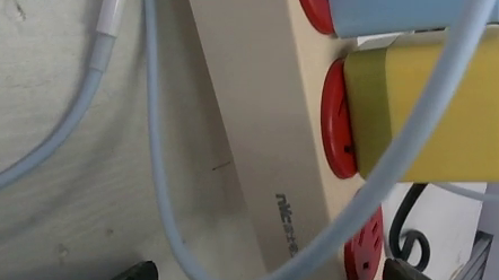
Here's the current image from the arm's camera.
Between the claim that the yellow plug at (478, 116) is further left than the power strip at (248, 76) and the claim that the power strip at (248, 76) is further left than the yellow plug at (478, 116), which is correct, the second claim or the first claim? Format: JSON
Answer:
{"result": "the second claim"}
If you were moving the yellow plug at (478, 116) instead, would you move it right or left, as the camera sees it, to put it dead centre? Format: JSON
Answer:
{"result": "left"}
